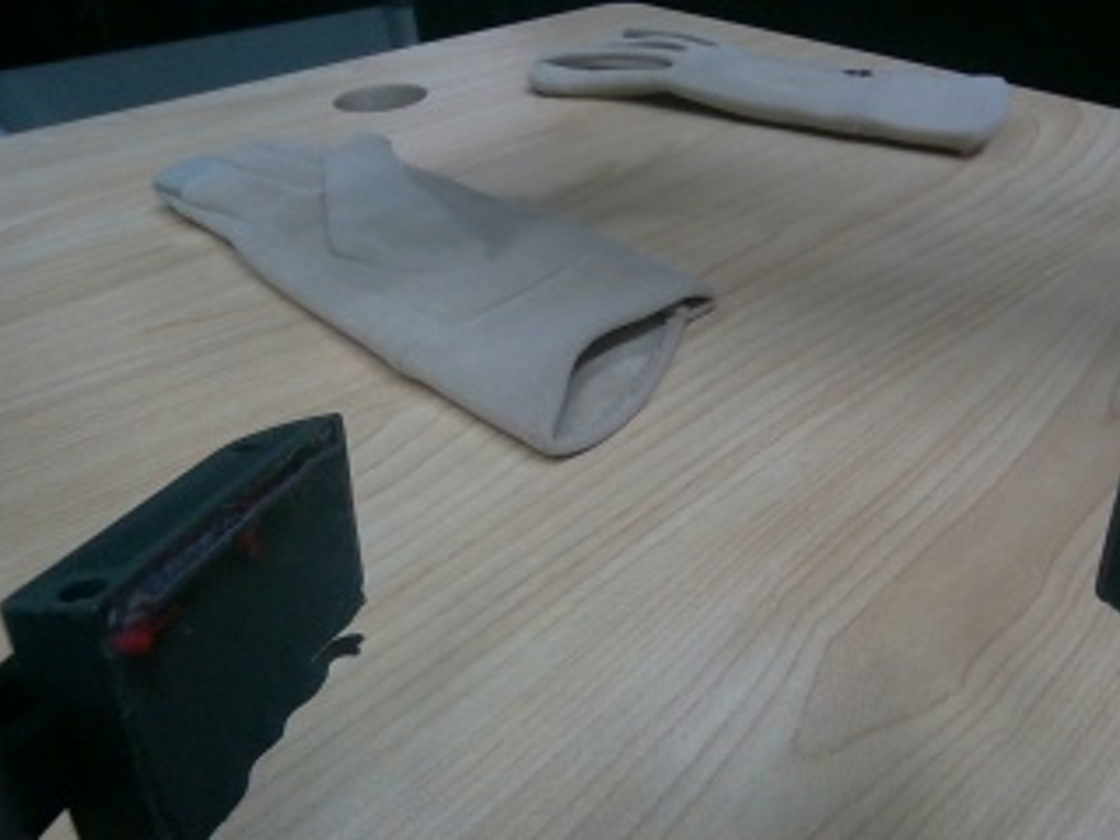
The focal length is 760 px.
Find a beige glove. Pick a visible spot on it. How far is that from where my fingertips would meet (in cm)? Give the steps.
Where the fingertips would meet: pixel (723, 470), depth ≈ 11.4 cm
Beige glove: pixel (901, 106), depth ≈ 34.8 cm
Forward = object depth - fingertip depth = 34.8 - 11.4 = 23.4 cm
Right of the fingertips ≈ 10.2 cm
Down from the fingertips ≈ -15.2 cm
Straight-line distance = √(forward² + right² + down²) = √(23.4² + 10.2² + (-15.2)²) = 29.7 cm
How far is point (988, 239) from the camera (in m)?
0.273
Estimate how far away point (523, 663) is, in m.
0.144
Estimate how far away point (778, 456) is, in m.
0.188
